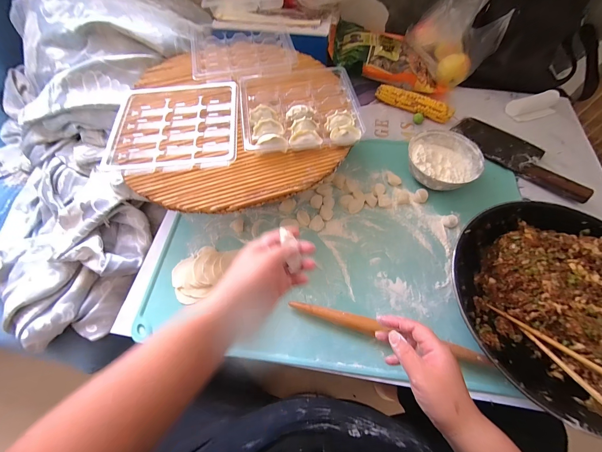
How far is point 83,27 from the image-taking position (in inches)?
21.76

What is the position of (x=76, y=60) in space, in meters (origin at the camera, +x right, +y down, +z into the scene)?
(-0.495, -0.365, 0.588)

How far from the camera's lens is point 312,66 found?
22.31 inches

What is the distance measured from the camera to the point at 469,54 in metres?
0.66

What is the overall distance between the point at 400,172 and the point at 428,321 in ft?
1.02

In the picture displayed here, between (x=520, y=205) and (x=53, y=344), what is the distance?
0.94 metres

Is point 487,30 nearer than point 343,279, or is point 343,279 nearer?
point 343,279

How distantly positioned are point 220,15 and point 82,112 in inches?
15.81

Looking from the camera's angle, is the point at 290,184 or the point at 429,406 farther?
the point at 290,184

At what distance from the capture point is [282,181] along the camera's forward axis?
0.42 meters

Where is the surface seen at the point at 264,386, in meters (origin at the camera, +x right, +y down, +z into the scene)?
(-0.112, 0.488, 0.809)

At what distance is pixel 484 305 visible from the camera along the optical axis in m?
0.44

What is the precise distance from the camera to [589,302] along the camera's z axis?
1.227 feet

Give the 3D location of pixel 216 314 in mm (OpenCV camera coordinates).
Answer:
(-81, 85, 255)

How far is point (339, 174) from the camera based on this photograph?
574mm

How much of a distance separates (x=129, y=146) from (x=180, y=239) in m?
0.18

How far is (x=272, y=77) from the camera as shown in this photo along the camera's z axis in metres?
0.54

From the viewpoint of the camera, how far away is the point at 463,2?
2.113 feet

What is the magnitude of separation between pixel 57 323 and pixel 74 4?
693mm

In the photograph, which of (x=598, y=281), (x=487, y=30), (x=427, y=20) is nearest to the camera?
(x=598, y=281)

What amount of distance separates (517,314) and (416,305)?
151 millimetres

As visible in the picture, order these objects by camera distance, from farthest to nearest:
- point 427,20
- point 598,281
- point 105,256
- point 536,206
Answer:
point 427,20, point 105,256, point 536,206, point 598,281
